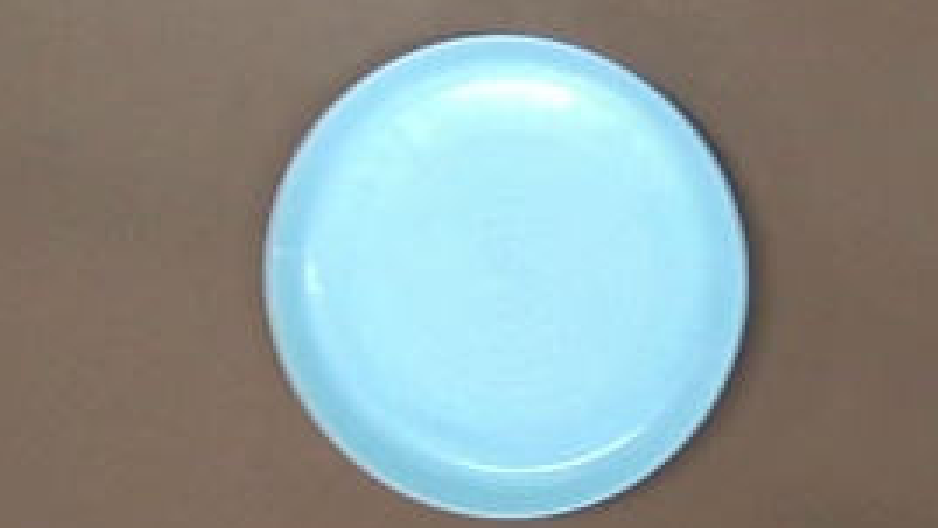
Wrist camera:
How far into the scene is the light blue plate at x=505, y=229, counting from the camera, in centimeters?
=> 53 cm
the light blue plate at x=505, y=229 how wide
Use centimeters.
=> 19 cm
